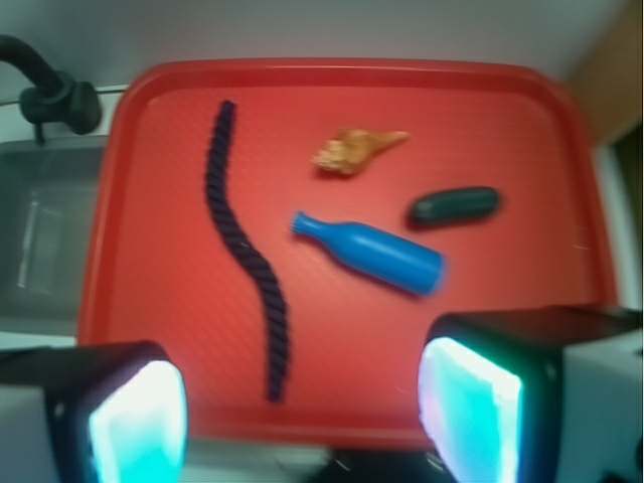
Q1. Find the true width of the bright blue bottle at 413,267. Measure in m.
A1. About 0.031 meters

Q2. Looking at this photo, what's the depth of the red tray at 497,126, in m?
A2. About 0.277 meters

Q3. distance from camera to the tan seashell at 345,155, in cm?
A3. About 24.5 centimeters

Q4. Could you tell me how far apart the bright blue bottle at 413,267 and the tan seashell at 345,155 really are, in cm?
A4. About 9.4 centimeters

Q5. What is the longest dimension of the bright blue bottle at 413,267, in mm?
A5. About 110 millimeters

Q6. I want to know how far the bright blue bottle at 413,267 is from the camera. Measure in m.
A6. About 0.228 meters

